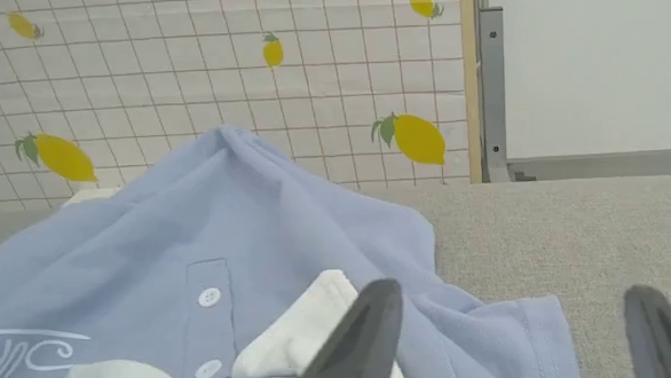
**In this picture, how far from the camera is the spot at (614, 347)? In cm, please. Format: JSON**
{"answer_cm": 25.1}

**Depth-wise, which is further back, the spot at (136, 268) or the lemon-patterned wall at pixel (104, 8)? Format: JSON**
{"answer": "lemon-patterned wall at pixel (104, 8)"}

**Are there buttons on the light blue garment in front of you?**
Yes, the light blue garment has white buttons.

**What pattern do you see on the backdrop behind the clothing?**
It has a grid of thin lines with yellow lemons on a white background.

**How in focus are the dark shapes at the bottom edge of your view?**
Blurry and out of focus.

